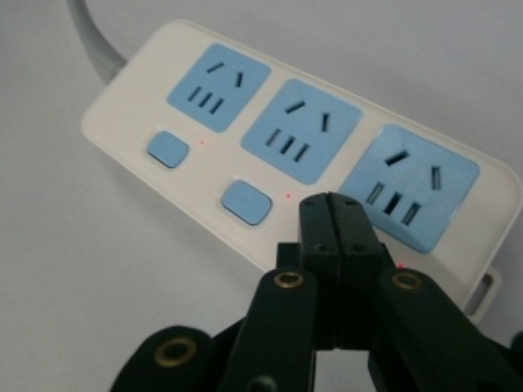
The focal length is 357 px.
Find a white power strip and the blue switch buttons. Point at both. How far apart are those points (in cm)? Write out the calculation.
White power strip: at (192, 172), depth ≈ 13.2 cm
Blue switch buttons: at (245, 199), depth ≈ 12.3 cm
Gap across the image ≈ 2.4 cm
Depth gap = 13.2 - 12.3 = 0.9 cm
Straight-line distance = sqrt(gap across the image^2 + depth gap^2) = sqrt(2.4^2 + 0.9^2) = 2.6 cm
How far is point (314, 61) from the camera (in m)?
0.173
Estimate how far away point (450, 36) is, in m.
0.161
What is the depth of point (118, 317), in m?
0.150
